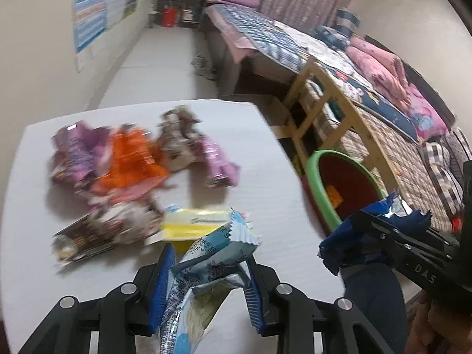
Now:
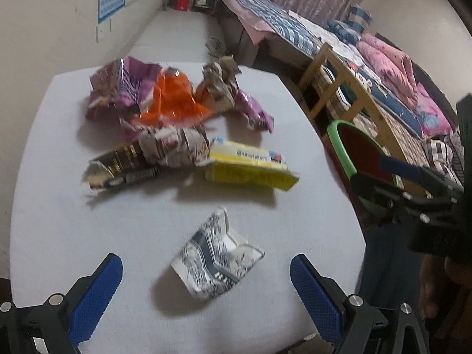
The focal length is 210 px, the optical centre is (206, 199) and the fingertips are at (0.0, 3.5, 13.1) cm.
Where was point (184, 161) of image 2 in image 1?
[136, 238]
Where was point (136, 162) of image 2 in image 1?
[95, 236]
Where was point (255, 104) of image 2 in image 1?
[219, 154]
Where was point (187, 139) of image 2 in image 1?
[132, 220]
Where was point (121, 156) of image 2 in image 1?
[81, 230]
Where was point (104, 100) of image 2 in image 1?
[60, 172]
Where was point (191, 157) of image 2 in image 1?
[141, 234]
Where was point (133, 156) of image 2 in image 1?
[92, 229]
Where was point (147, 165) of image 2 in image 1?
[104, 240]
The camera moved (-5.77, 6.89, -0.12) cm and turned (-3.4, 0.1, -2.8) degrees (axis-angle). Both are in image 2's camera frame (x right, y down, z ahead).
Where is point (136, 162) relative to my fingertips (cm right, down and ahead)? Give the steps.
In image 1: (95, 236)
Lens distortion: too large to triangulate
Depth ≈ 23.8 cm
Right of the camera ≈ -8.4 cm
Down from the camera ≈ -4.4 cm
From the fingertips = (right, down, depth) − fingertips = (-8.4, -4.4, 23.8) − (0.0, 3.5, 13.1) = (-8.4, -7.9, 10.7) cm
Between the fingers? no
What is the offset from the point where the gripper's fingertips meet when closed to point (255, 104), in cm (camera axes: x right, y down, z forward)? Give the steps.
In image 1: (219, 154)
Lens distortion: too large to triangulate
Depth ≈ 30.2 cm
Right of the camera ≈ 7.7 cm
Down from the camera ≈ -15.0 cm
From the fingertips = (right, down, depth) − fingertips = (7.7, -15.0, 30.2) − (0.0, 3.5, 13.1) = (7.7, -18.5, 17.1) cm
Between the fingers? no
